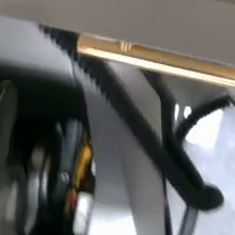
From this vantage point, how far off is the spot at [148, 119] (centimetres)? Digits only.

48.8

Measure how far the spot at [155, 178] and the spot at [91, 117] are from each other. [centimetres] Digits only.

12.9

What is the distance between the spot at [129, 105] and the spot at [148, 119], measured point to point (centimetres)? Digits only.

3.6

